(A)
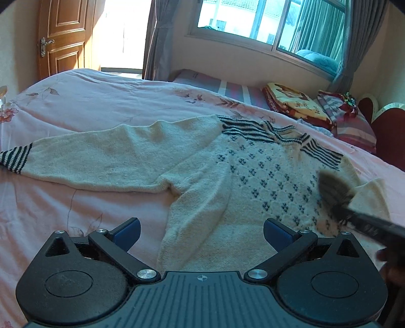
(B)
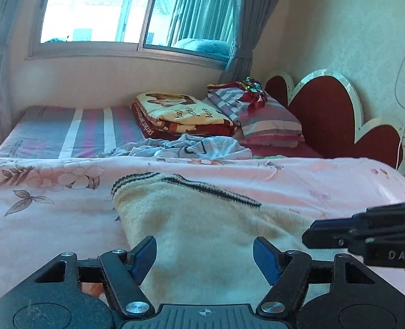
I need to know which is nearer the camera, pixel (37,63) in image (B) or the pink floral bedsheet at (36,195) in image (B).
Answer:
The pink floral bedsheet at (36,195) in image (B)
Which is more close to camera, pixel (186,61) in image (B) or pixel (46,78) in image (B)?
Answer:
Pixel (46,78) in image (B)
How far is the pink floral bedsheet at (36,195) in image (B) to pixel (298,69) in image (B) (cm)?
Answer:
About 200.0 cm
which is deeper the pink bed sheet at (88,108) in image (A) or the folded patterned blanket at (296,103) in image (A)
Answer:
The folded patterned blanket
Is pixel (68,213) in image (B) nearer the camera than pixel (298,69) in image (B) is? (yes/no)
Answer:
Yes
